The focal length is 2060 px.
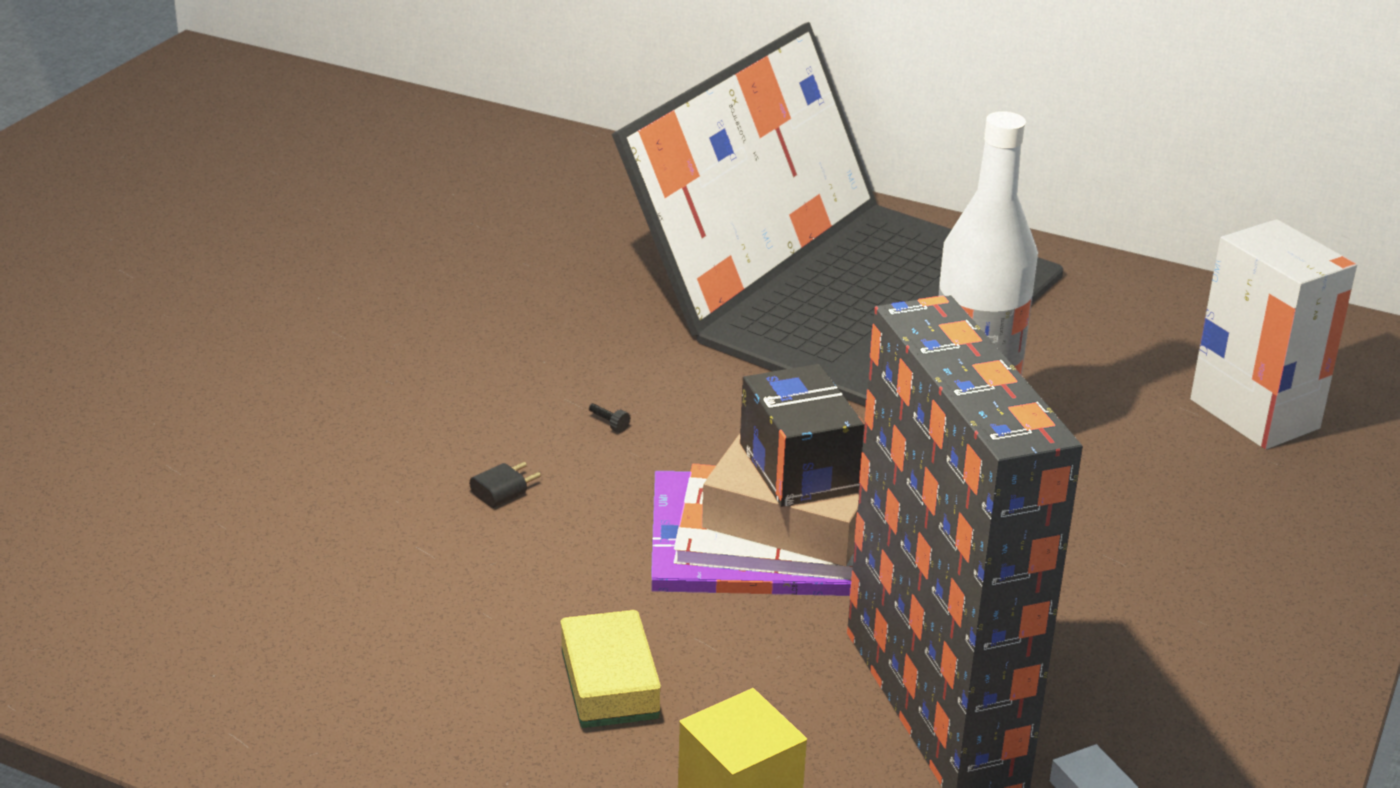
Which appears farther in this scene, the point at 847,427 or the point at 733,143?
the point at 733,143

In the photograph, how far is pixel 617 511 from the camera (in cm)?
167.2

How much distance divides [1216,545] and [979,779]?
0.376 m

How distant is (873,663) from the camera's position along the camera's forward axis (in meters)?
1.503

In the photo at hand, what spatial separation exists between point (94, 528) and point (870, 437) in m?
0.634

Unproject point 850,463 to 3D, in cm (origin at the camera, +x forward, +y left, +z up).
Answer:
(156.3, -11.4, -5.3)

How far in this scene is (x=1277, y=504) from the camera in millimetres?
1706

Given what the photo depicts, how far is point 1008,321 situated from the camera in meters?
1.671

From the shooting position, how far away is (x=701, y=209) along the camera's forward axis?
1.910 meters

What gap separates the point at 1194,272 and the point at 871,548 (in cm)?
71.3

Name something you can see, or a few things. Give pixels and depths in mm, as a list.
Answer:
- laptop (778, 217): 1993 mm
- bolt (615, 418): 1758 mm

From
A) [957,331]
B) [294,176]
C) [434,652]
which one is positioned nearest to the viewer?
[957,331]

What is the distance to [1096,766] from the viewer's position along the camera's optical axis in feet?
4.611

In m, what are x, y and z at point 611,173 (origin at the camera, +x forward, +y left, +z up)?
(2.184, 0.094, 0.234)

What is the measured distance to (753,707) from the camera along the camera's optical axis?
4.543ft

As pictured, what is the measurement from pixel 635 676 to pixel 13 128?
1.157m

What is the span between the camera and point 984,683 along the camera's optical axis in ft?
4.401

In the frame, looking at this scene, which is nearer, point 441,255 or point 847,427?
point 847,427
